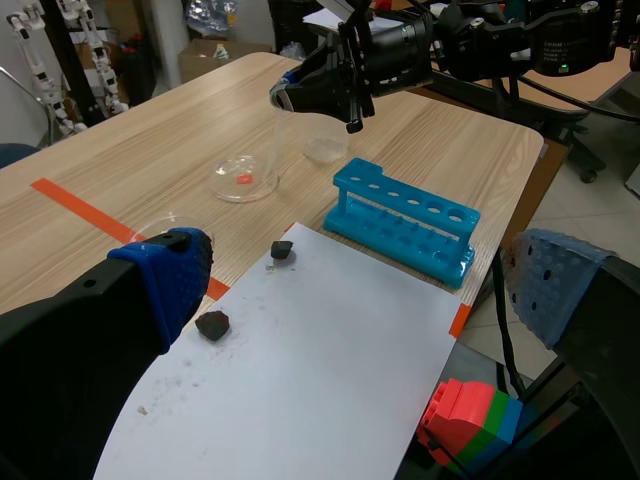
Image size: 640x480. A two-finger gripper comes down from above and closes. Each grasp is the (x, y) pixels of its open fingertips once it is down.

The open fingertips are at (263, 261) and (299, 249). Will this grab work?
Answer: Yes

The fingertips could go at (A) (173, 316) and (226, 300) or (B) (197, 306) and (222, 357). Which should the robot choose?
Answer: B

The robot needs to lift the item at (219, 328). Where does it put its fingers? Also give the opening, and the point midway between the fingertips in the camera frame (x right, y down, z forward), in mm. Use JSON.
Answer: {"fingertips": [[186, 337], [241, 320]], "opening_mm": 49, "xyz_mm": [-99, 74, 356]}

